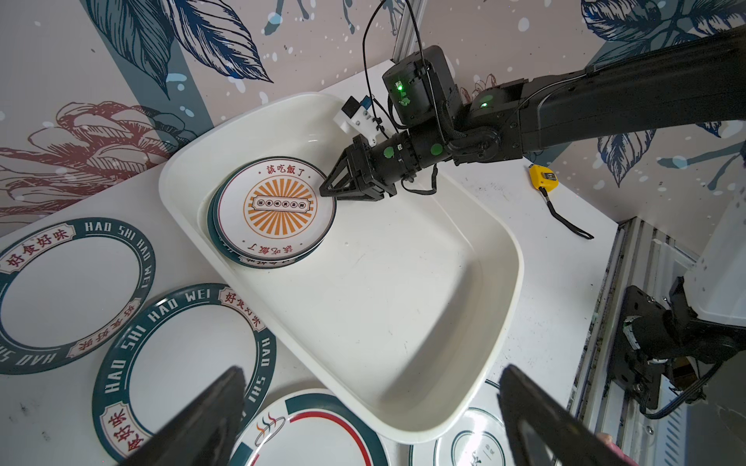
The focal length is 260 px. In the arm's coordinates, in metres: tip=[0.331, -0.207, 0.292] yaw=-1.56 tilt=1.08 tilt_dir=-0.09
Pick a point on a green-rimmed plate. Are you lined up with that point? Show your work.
Green-rimmed plate: at (181, 371)
Spot straight below the gripper: (330, 405)
Offset right in the image ≈ -0.176 m
Offset up in the image ≈ 0.031 m
Image right, in the arm's axes = (cos(yaw), sin(yaw)) = (cos(-1.56), sin(-1.56)) = (0.011, -1.000)
Image up, in the arm's axes = (-sin(yaw), cos(yaw)) = (1.000, 0.011)
Move = offset right · image right + offset up · image up = -0.176 · (0.011, -1.000) + 0.031 · (1.000, 0.011) = (0.029, 0.176) m
Goal = tip + move = (0.331, -0.207) + (0.029, 0.176) = (0.360, -0.031) m
Distance to move = √(0.029² + 0.176²) = 0.178 m
Lined up (within 0.02 m)? 0.178 ≥ 0.02, so no
